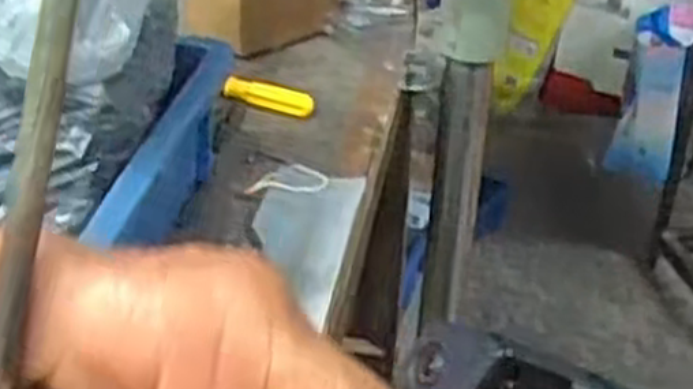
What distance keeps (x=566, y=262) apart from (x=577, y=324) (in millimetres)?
142

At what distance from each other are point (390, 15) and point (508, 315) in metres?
0.915

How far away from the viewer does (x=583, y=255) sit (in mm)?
1874

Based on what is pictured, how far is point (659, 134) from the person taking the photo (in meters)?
2.103

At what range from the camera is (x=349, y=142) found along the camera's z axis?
0.699 m

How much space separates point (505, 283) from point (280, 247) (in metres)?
1.269

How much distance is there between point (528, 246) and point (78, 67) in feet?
4.913

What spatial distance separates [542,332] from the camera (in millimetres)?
1739

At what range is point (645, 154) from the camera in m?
2.143

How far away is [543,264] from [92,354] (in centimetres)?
173.5

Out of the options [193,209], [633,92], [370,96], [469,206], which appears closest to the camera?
[193,209]

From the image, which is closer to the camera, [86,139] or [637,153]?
[86,139]

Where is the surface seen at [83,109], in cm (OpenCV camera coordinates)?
(-11.7, -3.8, 48.0)

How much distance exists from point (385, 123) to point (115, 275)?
0.594 meters

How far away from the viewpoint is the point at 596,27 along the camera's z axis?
92.83 inches

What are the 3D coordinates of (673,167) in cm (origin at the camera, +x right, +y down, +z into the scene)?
(63.4, -5.2, 215.7)

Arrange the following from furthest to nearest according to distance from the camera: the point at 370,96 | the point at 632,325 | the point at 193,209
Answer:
1. the point at 632,325
2. the point at 370,96
3. the point at 193,209

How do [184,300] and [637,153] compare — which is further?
[637,153]

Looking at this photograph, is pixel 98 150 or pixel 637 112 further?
pixel 637 112

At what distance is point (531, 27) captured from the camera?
2438 mm

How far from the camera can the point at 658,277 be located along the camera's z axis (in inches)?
71.28

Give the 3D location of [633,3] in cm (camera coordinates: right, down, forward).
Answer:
(63.0, -41.9, 245.1)

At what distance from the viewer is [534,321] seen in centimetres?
174.9
